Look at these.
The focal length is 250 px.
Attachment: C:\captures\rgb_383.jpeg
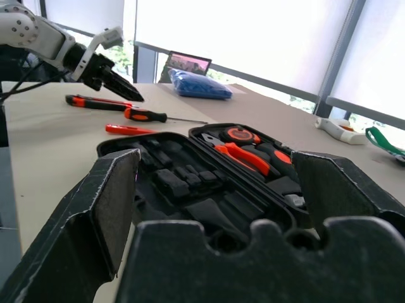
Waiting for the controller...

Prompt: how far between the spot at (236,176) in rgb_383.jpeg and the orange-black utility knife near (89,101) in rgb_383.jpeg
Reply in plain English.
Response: Estimated: 339 millimeters.

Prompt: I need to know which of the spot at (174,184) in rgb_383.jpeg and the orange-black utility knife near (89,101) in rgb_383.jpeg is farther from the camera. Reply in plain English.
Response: That's the orange-black utility knife near (89,101) in rgb_383.jpeg.

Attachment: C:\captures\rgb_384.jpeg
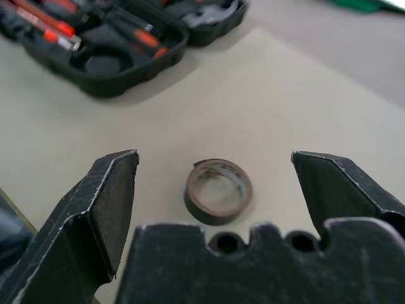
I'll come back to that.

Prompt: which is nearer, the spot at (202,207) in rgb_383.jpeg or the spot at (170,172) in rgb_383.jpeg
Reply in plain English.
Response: It's the spot at (202,207) in rgb_383.jpeg.

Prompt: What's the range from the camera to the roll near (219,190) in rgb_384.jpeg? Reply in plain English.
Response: Roughly 198 millimeters from the viewpoint.

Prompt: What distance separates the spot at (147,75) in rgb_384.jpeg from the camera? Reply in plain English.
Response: Roughly 260 millimeters from the viewpoint.

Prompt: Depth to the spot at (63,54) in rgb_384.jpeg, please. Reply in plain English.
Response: Its depth is about 244 millimeters.

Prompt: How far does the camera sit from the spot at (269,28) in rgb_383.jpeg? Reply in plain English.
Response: 947 millimeters.

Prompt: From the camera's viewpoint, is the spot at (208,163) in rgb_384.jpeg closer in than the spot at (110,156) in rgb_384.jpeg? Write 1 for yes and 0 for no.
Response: 0

